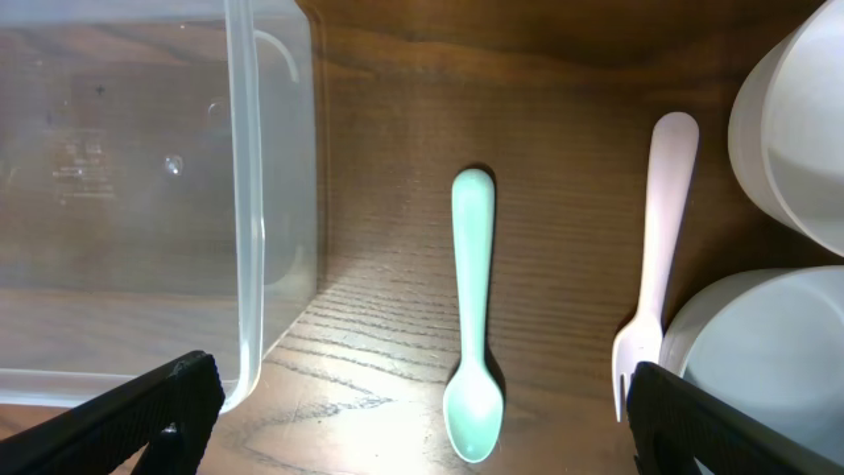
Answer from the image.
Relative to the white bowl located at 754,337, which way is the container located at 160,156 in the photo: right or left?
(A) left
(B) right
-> (A)
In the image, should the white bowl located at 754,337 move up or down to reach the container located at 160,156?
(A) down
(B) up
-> (B)
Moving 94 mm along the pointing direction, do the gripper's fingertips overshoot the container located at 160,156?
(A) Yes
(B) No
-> (B)
